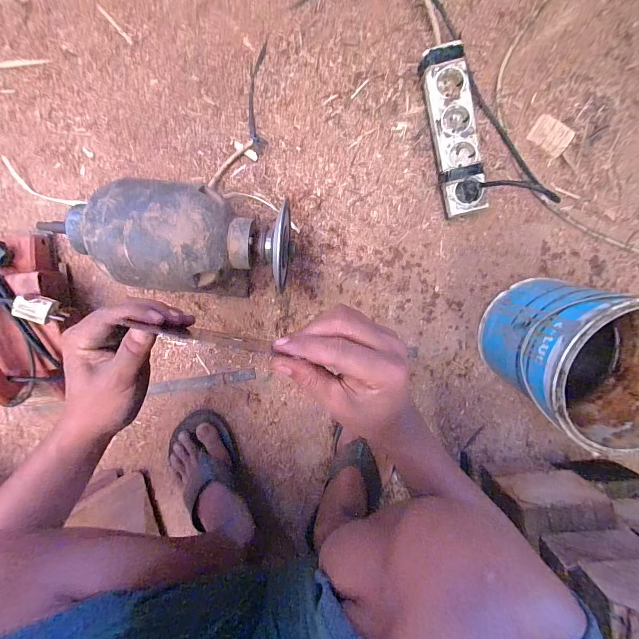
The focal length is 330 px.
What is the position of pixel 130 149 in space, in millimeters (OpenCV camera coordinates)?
(-322, -289, 564)

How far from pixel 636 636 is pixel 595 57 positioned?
0.79 metres

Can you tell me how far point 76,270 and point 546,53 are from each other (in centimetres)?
88.3

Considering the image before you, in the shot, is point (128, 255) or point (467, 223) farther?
point (467, 223)

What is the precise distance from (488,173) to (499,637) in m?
0.61

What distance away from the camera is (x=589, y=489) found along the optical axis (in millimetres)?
451

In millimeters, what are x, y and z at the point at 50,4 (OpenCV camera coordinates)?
(-460, -539, 567)

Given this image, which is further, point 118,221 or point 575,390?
point 575,390

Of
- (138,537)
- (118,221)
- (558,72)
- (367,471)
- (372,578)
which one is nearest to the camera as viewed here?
(372,578)

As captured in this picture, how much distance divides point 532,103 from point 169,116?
0.61 m

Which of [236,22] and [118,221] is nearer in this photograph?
[118,221]

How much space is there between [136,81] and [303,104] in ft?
0.95

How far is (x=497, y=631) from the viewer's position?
14.0 cm

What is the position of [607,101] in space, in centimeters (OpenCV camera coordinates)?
(46.8, -35.4, 53.8)

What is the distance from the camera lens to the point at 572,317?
390mm

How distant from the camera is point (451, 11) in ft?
1.82

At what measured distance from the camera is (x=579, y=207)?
56.4 cm

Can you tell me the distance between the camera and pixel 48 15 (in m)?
0.57

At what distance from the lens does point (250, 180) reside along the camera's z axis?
551 millimetres

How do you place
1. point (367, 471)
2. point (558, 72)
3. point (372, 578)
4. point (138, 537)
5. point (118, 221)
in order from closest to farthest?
1. point (372, 578)
2. point (138, 537)
3. point (118, 221)
4. point (367, 471)
5. point (558, 72)

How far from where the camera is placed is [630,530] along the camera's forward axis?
43.7cm

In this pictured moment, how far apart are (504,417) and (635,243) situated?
37.4cm

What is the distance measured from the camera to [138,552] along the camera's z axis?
0.31m
